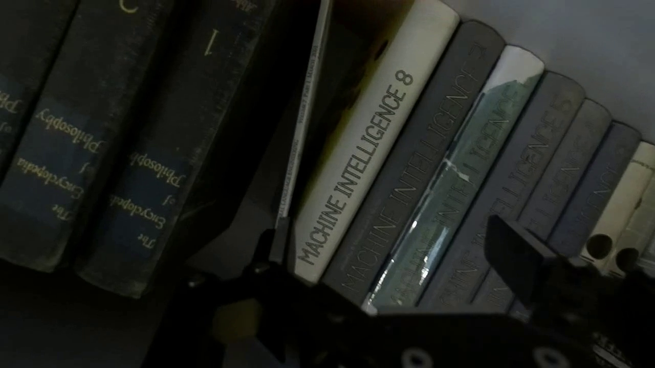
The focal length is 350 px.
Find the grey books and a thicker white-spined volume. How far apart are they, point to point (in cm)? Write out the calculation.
Grey books: pixel (512, 168), depth ≈ 29.1 cm
Thicker white-spined volume: pixel (378, 138), depth ≈ 28.7 cm
Offset in the image plane ≈ 11.4 cm
Depth offset = 29.1 - 28.7 = 0.4 cm
Straight-line distance = √(offset in the image plane² + depth offset²) = √(11.4² + 0.4²) = 11.4 cm
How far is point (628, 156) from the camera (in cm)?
30.9
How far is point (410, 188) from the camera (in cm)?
28.7
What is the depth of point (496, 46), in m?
0.280
